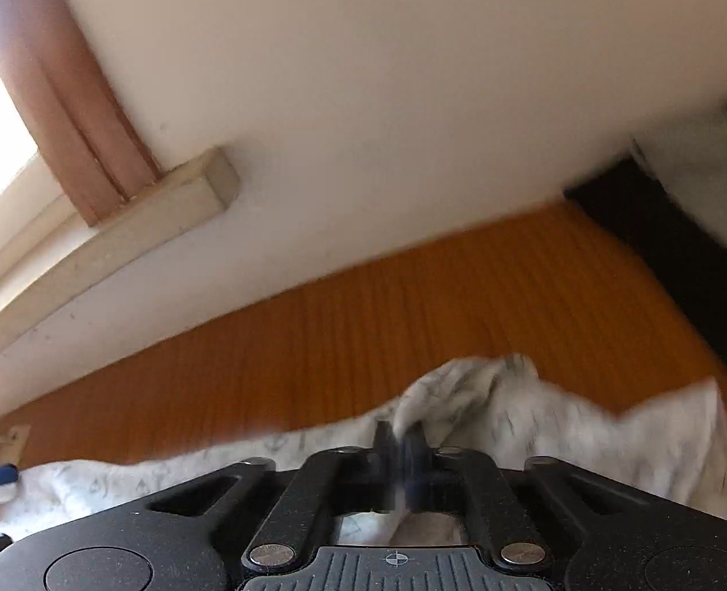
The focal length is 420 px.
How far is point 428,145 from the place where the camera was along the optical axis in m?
0.224

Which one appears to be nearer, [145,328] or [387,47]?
[387,47]

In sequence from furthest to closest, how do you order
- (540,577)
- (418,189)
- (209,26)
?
(418,189)
(209,26)
(540,577)

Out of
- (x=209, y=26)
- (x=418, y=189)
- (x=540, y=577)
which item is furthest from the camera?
(x=418, y=189)

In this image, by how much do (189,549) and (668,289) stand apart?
220mm

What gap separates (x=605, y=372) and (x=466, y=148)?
0.472 ft

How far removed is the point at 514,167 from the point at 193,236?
0.203 metres

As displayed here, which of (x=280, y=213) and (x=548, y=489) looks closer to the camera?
(x=548, y=489)

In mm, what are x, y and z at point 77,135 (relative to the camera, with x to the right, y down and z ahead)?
(-170, -94, 193)

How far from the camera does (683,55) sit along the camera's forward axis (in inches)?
7.07

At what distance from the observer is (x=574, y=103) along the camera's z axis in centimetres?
20.9

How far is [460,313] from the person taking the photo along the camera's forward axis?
22.0 centimetres

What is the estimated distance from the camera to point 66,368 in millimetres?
317

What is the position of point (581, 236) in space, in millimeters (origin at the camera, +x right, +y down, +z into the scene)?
(128, -36, 223)

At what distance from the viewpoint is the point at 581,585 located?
1.59 inches

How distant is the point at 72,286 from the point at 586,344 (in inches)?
11.68

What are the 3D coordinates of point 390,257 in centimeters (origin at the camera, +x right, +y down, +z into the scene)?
(1.8, -2.5, 27.2)

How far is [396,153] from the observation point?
0.226 metres

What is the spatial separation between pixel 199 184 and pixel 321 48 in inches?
3.62

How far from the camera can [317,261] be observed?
0.272m

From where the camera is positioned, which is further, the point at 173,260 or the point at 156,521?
the point at 173,260

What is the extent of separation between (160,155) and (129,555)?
22.1 cm

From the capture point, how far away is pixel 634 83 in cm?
19.7
